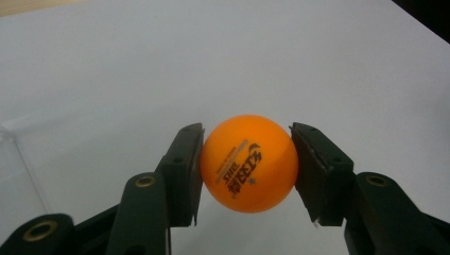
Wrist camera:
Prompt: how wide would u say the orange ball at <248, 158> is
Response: About 36 millimetres.

